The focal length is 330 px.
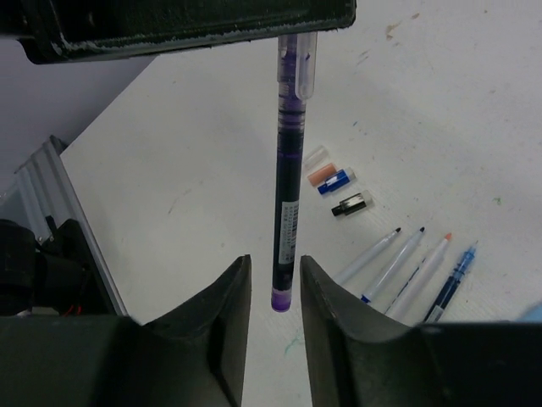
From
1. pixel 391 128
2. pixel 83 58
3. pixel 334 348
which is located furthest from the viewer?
pixel 391 128

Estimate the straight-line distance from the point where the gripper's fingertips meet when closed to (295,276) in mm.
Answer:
194

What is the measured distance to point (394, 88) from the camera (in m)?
0.363

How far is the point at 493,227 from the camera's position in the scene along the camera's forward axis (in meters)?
0.284

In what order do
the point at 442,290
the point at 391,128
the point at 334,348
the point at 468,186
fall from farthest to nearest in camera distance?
the point at 391,128
the point at 468,186
the point at 442,290
the point at 334,348

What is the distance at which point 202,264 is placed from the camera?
0.382 m

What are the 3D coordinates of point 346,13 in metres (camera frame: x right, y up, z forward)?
(0.019, 0.052, 0.089)

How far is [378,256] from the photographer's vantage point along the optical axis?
1.023 feet

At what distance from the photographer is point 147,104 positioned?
51.3 centimetres

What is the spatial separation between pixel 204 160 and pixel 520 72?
35.5cm

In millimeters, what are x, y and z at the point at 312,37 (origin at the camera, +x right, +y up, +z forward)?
(10, 51, 99)

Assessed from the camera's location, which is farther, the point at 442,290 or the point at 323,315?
the point at 442,290

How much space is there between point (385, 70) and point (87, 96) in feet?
1.605

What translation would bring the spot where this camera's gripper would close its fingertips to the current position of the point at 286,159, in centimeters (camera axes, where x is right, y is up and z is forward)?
(0.5, 3.5, -3.2)

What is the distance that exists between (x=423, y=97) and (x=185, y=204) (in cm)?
30.0

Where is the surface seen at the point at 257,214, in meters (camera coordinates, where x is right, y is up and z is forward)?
(-0.022, -0.007, 0.375)

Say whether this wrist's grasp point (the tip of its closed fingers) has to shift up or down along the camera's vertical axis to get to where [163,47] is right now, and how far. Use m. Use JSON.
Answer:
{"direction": "up", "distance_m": 0.062}

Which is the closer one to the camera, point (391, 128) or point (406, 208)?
point (406, 208)

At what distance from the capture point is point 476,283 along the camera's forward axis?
276 mm

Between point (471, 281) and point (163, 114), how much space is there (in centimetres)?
44.4

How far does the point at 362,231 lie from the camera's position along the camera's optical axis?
326 mm

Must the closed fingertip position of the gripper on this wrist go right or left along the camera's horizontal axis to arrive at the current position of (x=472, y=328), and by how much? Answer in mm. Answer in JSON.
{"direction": "right", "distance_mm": 21}

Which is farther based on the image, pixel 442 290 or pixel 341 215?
pixel 341 215

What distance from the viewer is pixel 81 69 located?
532 millimetres

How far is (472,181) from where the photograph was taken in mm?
302

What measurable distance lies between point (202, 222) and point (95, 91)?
0.355 metres

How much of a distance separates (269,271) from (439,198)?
7.08 inches
